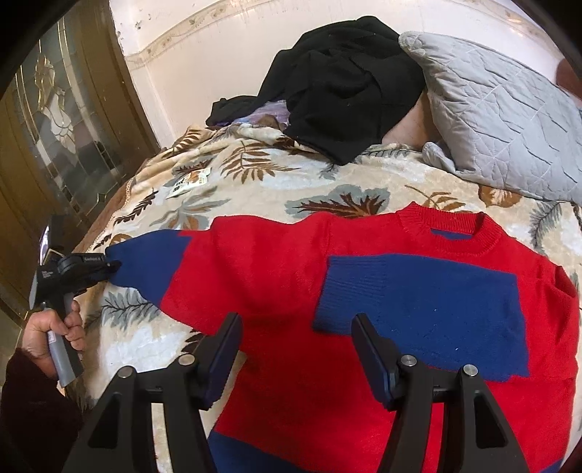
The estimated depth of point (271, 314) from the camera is 19.4 cm.
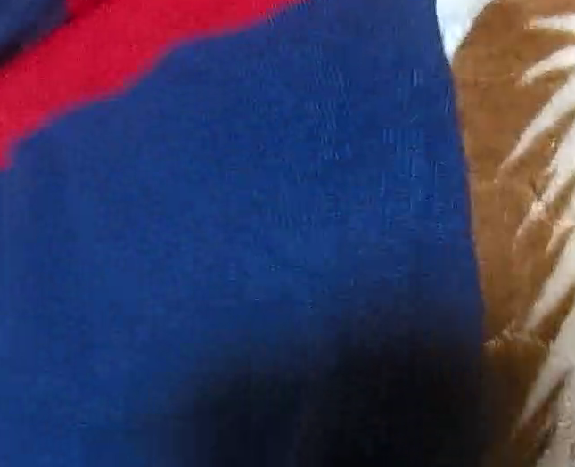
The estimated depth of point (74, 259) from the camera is 13.9 cm.
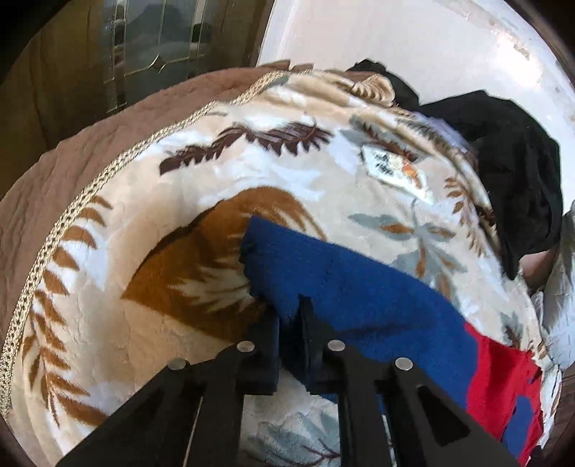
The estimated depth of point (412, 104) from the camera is 39.9 cm.
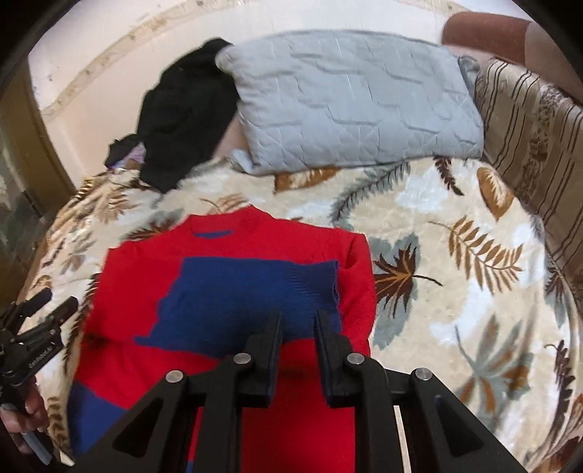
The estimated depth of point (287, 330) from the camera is 20.3 cm.
